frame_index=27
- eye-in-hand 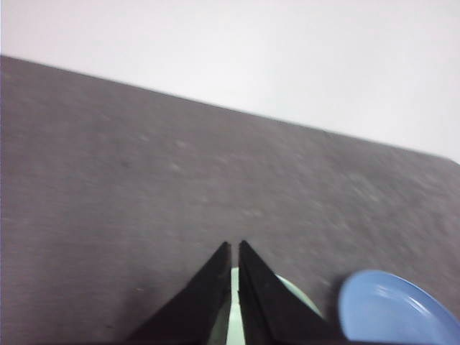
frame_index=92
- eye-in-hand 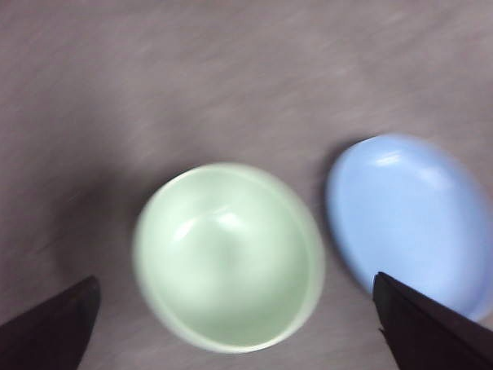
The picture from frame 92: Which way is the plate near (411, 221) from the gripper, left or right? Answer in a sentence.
It's right for the plate near (411, 221).
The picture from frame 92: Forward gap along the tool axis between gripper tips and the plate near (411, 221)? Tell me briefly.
0.260m or so.
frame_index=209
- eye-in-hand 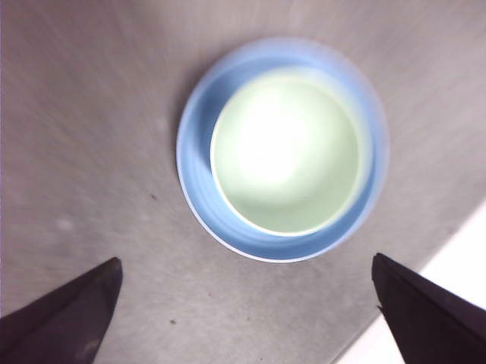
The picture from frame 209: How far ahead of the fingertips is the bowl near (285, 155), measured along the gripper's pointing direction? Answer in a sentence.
It's 0.226m.
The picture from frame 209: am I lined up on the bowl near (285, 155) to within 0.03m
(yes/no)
No.
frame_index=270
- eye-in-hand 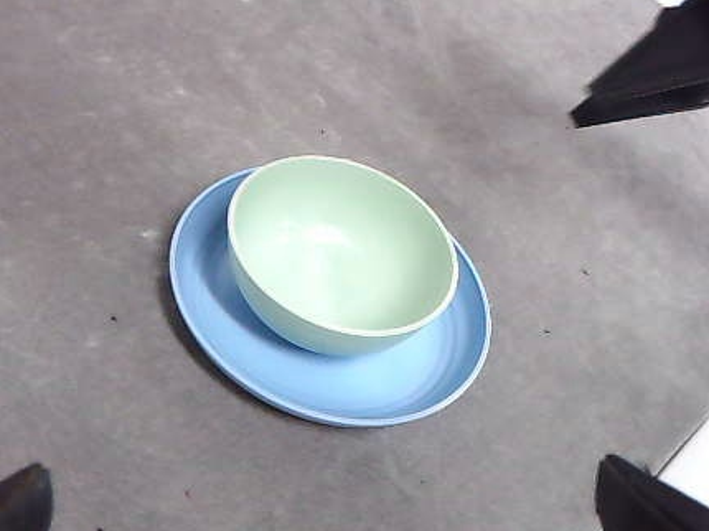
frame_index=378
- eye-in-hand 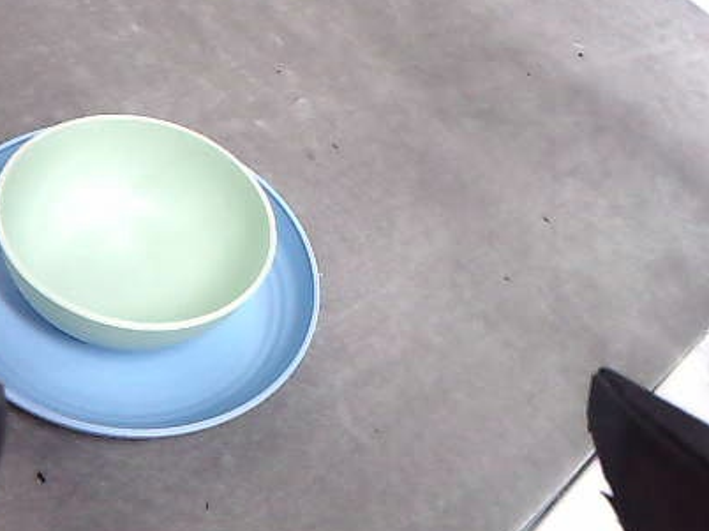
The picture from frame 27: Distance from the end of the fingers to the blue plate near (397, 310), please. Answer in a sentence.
The blue plate near (397, 310) is 0.417m away.
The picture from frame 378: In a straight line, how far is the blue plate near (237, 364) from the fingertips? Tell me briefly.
0.299m, roughly.
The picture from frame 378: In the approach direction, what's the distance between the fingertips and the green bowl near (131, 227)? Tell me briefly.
0.311m forward.
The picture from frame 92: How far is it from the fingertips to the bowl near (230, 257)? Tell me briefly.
Around 0.199m to the bowl near (230, 257).
